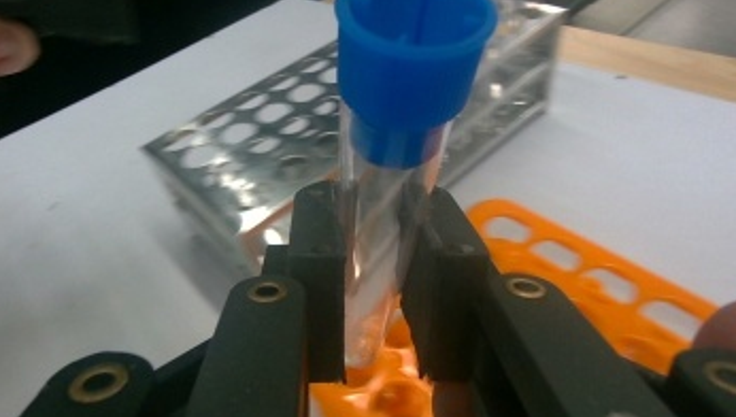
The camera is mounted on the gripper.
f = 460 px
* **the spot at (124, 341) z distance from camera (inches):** 9.5
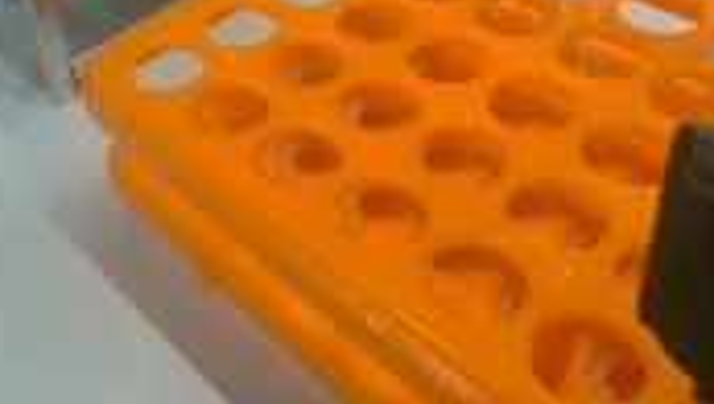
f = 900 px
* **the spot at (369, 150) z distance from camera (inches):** 7.2
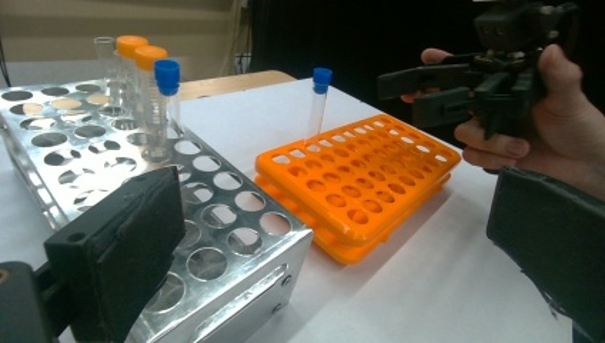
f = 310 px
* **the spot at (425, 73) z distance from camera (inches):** 11.8
